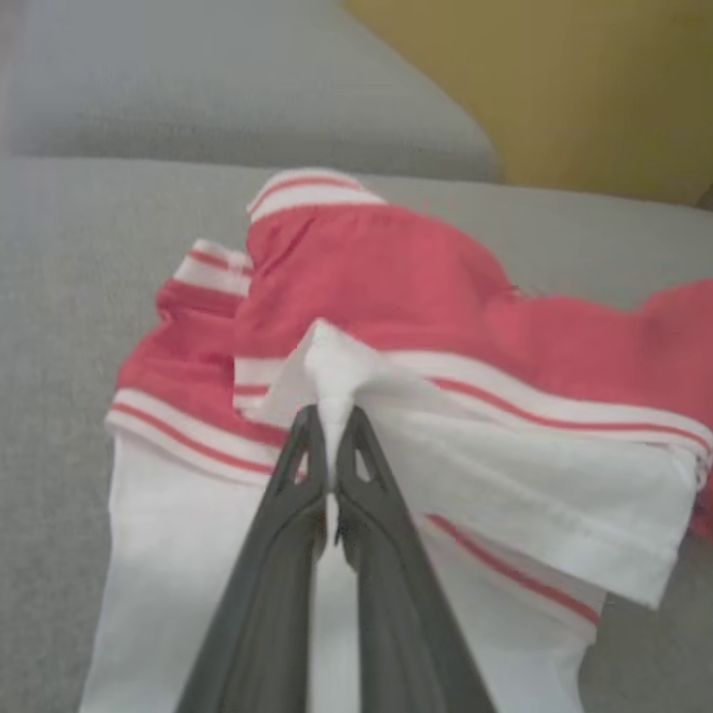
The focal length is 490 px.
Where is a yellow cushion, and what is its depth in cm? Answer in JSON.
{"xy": [617, 90], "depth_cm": 53.7}
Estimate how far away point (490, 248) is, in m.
0.304
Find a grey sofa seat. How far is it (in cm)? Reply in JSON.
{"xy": [247, 82], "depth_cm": 48.8}
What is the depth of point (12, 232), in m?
0.218
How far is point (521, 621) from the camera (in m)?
0.138
